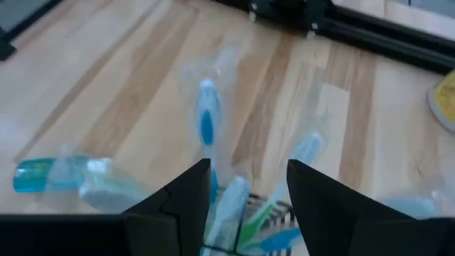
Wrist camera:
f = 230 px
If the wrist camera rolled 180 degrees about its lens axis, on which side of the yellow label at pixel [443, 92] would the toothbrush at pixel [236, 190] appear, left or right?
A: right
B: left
A
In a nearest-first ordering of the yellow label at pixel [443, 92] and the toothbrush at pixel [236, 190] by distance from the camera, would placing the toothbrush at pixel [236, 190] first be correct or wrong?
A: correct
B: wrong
A
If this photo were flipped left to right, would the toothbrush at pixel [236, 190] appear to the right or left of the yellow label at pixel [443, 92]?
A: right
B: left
A
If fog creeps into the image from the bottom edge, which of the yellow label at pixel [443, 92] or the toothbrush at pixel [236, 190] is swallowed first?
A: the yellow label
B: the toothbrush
B
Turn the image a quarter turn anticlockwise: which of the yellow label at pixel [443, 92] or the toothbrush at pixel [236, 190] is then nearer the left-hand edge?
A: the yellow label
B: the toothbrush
A
